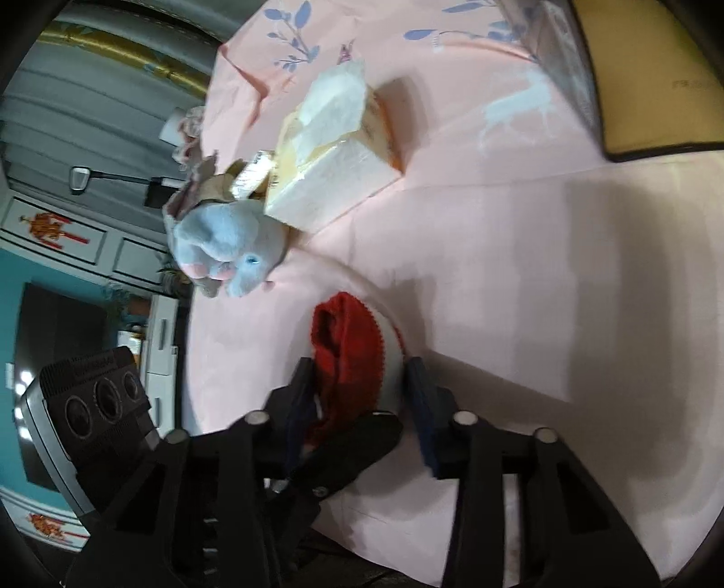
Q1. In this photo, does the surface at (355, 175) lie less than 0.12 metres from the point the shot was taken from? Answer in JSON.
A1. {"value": false}

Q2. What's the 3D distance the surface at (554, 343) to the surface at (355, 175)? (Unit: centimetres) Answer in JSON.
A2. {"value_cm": 14}

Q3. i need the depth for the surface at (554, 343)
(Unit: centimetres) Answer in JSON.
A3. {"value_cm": 9}

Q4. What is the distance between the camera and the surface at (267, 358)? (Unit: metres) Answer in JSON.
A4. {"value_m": 0.21}

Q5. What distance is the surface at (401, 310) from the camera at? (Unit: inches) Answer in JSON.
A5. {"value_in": 5}

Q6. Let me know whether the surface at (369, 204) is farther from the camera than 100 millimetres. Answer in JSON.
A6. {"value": true}

